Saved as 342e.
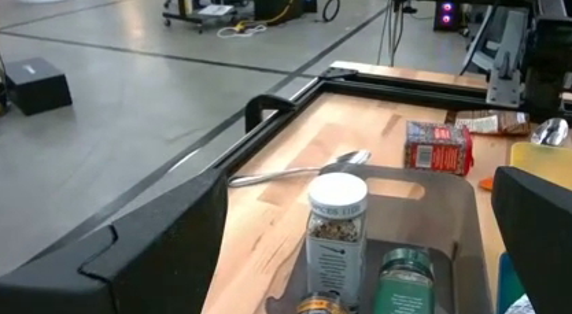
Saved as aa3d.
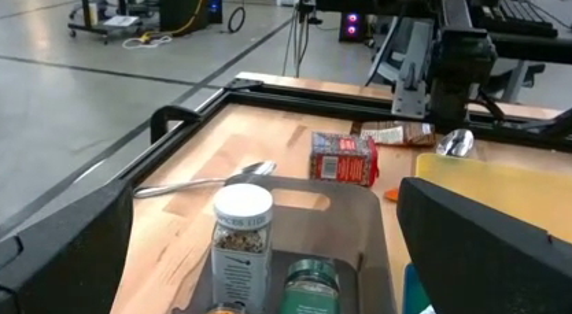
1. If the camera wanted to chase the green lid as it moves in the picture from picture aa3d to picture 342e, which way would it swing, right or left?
Right
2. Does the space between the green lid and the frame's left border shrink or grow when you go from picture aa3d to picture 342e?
Grow
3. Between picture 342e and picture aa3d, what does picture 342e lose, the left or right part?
Right
